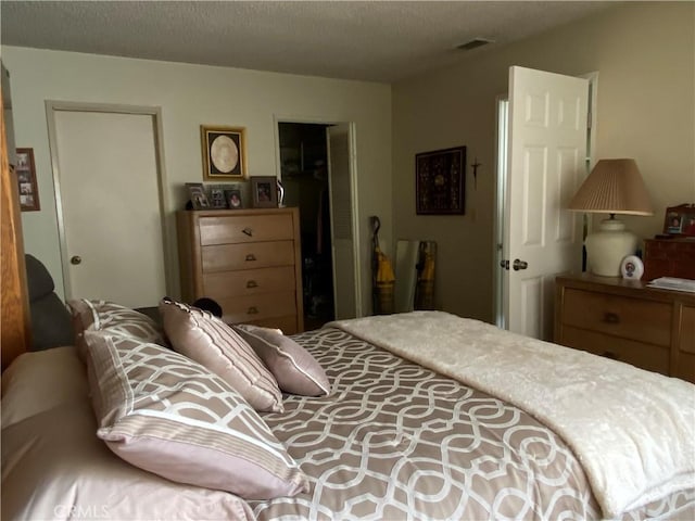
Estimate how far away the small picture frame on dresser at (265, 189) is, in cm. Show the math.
Edges: (264, 175), (264, 208)
True size ≈ 26.5 cm
Apparent size = 208 - 175 = 33 px
Focal length ≈ 500 px
Depth = focal length · true size / apparent size = 500 · 26.5 / 33 = 401.5 cm
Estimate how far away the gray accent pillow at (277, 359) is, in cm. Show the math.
Edges: (232, 326), (329, 394)
True size ≈ 35.8 cm
Apparent size = √((329 - 232)² + (394 - 326)²) = 118 px
Depth = focal length · true size / apparent size = 500 · 35.8 / 118 = 151.7 cm
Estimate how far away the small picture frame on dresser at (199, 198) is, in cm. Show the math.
Edges: (197, 183), (197, 209)
True size ≈ 20.8 cm
Apparent size = 209 - 183 = 26 px
Depth = focal length · true size / apparent size = 500 · 20.8 / 26 = 400.0 cm
